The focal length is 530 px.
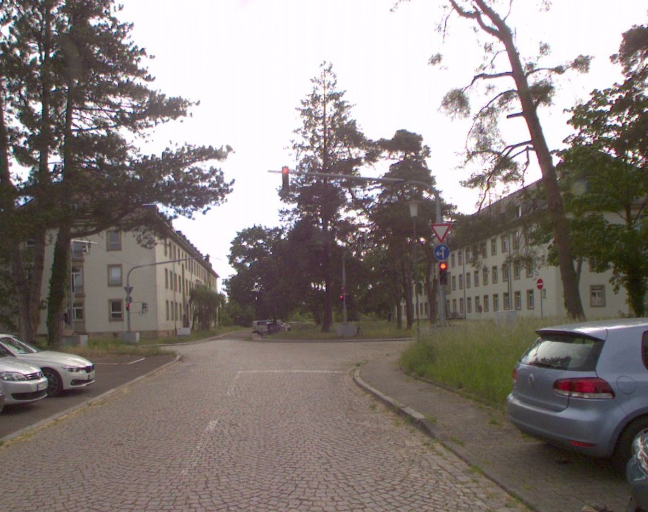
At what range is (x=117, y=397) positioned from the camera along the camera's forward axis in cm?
1147

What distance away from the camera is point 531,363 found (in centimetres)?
587

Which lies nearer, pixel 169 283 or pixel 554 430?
pixel 554 430

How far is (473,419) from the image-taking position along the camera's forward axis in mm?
7569

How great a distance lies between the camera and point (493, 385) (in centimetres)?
897

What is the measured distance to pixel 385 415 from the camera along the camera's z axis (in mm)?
8539

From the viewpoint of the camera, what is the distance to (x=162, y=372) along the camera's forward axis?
57.7 ft

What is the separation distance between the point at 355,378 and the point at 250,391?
130 inches

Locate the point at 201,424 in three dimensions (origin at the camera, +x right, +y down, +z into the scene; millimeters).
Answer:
(-1863, 2496, 7621)

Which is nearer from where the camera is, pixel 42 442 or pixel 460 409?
pixel 42 442

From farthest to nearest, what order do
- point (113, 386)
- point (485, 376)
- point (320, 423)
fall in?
point (113, 386) > point (485, 376) > point (320, 423)

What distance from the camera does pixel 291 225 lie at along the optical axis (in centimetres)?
5042

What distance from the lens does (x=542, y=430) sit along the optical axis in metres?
5.42

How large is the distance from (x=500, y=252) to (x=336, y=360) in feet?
175

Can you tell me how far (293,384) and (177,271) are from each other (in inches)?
2133

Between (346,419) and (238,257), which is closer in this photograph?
(346,419)

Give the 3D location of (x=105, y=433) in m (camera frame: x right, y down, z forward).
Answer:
(-3.18, 2.52, 7.15)

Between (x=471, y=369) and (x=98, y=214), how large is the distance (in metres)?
19.7

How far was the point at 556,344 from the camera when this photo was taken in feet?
20.7

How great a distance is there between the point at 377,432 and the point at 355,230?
3649cm

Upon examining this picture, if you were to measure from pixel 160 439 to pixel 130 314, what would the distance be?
38271 mm

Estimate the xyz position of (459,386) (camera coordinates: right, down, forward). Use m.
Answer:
(2.53, 2.49, 10.34)

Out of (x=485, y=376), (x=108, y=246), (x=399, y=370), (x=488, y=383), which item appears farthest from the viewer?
(x=108, y=246)
